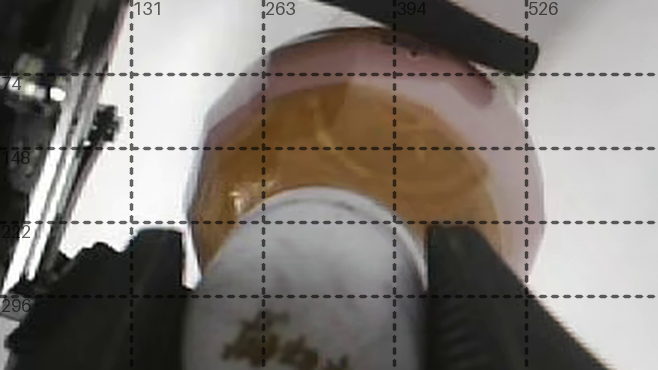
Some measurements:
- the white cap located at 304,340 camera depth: 11.0 cm
